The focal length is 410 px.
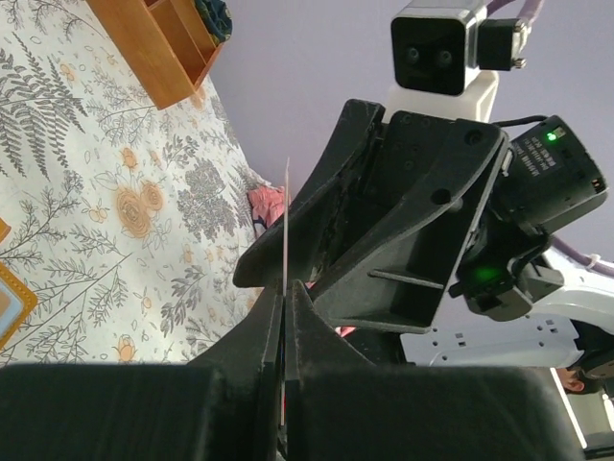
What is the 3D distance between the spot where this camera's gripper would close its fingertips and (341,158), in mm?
88

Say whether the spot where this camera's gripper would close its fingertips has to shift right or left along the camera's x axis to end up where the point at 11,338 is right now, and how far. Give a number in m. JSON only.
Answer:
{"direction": "left", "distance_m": 0.144}

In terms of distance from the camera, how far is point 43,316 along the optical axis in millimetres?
225

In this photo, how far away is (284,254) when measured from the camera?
0.175 metres

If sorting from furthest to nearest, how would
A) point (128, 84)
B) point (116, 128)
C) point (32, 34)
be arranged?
point (128, 84) → point (116, 128) → point (32, 34)

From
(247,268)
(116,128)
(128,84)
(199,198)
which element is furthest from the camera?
(199,198)

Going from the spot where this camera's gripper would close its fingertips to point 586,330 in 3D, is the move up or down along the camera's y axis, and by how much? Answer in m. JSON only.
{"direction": "down", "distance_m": 0.090}

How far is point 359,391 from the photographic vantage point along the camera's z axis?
0.106 ft

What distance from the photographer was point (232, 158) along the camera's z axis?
63.2 centimetres

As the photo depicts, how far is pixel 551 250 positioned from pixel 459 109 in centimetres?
20.4

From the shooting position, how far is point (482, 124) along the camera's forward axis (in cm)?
18.8

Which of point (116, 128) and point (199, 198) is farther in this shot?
point (199, 198)

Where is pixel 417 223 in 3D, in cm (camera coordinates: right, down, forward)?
(4.6, -0.3, 17.4)

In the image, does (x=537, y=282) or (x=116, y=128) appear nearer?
(x=537, y=282)

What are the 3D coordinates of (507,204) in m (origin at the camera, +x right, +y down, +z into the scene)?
(0.124, -0.016, 0.260)

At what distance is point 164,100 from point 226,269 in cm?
20.0

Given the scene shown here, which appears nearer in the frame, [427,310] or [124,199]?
[427,310]

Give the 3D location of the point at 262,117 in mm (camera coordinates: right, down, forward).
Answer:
(-79, -196, 717)

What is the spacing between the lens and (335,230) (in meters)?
0.208

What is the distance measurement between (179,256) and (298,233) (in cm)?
23.1

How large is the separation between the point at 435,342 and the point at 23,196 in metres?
0.421

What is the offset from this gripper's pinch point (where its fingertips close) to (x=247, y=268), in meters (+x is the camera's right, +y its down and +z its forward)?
(-0.017, -0.004, 0.024)

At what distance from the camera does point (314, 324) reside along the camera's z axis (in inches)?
3.91

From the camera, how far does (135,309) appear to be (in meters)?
0.302

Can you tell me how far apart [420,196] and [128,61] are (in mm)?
368

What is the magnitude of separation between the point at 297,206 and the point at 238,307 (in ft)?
0.995

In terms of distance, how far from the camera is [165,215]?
39.0 cm
